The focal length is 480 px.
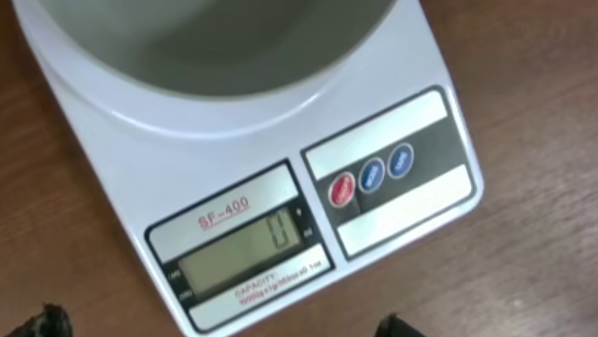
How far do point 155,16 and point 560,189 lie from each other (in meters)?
0.214

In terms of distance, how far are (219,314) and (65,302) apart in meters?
0.071

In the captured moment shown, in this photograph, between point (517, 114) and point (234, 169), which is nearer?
point (234, 169)

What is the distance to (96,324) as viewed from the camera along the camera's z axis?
210mm

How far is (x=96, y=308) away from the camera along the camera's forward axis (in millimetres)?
210

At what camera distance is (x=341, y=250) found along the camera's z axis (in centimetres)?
21.8

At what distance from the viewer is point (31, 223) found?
20.0cm

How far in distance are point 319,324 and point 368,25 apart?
5.90 inches

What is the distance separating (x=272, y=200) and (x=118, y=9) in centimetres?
9.7

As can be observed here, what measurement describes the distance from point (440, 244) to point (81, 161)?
0.578ft

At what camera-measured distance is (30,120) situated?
0.646 ft

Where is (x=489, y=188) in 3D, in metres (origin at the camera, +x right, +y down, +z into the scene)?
(0.092, 0.010, 0.251)

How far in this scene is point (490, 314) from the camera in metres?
0.257

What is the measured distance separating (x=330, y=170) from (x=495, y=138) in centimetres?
9.3

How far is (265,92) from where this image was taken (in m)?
0.134

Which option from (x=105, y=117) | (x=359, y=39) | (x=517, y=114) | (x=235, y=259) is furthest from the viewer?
(x=517, y=114)

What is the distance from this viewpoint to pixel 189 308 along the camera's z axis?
0.664 feet

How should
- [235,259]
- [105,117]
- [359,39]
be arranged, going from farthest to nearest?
[235,259] > [105,117] > [359,39]

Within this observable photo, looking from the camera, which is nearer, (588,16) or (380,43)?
(380,43)

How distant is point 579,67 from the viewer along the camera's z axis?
0.845ft

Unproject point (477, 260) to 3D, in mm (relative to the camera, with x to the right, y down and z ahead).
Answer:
(88, 46, 253)

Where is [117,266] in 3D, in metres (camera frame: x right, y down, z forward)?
(-0.083, 0.045, 0.211)

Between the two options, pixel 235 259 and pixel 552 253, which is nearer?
pixel 235 259
